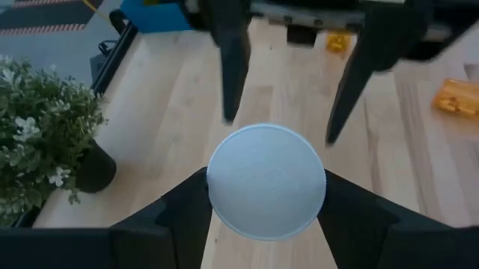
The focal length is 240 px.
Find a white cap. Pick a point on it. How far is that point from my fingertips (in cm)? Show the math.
Where the fingertips would meet: pixel (263, 178), depth ≈ 11.0 cm
White cap: pixel (266, 175), depth ≈ 9.2 cm
Ahead = object depth − fingertip depth = 9.2 − 11.0 = -1.8 cm
Right of the fingertips ≈ 0.0 cm
Down from the fingertips ≈ -0.4 cm
Distance = √(ahead² + right² + down²) = √((-1.8)² + 0.0² + (-0.4)²) = 1.8 cm
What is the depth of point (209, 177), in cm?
9.5
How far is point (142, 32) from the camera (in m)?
0.575
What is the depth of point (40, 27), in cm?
253.3
